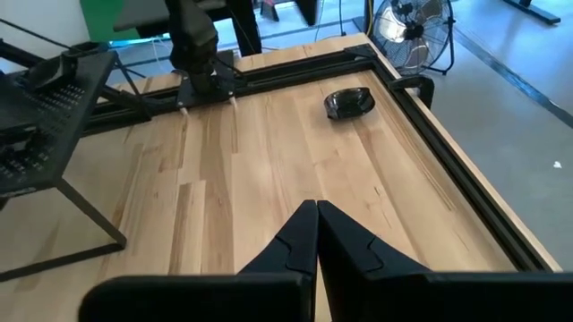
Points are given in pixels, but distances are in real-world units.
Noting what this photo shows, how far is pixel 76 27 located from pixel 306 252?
376.3 cm

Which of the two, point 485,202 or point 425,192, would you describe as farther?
point 425,192

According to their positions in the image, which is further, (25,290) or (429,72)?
(429,72)

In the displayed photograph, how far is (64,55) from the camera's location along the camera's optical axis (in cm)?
47.2

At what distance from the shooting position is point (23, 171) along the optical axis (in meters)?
0.31

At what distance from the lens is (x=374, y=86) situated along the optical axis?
1.953 feet

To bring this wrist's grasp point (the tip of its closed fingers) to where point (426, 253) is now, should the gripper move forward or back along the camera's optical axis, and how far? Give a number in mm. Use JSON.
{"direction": "forward", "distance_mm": 237}

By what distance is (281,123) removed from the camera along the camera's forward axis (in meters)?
0.55

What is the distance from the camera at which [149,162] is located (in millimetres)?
530

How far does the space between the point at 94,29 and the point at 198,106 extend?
3.18 meters

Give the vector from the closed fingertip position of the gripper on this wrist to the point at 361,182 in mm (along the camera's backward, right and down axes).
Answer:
(-325, 94, 12)

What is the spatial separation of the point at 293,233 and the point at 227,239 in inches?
13.57

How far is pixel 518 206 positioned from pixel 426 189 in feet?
4.09

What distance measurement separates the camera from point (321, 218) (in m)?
0.09

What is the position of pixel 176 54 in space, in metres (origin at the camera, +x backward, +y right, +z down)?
(-0.549, -0.218, -0.205)

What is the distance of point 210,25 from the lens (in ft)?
1.79

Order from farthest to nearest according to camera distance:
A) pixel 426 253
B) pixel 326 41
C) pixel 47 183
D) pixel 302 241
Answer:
pixel 326 41, pixel 426 253, pixel 47 183, pixel 302 241

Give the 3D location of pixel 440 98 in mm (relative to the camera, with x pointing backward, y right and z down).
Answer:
(-1904, 986, -416)

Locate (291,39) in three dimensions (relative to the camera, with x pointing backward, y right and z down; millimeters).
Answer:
(-2748, -1, -1160)

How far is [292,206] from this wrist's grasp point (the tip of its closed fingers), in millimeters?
316

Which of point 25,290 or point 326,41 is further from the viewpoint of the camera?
point 326,41

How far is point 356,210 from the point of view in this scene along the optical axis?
15.79 inches

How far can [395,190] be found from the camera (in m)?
0.41

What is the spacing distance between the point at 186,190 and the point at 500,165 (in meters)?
1.60

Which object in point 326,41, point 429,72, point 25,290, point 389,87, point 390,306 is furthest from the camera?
point 429,72

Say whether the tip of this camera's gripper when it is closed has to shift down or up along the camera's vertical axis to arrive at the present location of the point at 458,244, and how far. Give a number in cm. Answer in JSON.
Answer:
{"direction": "down", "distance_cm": 8.2}

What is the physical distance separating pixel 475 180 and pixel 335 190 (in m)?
0.19
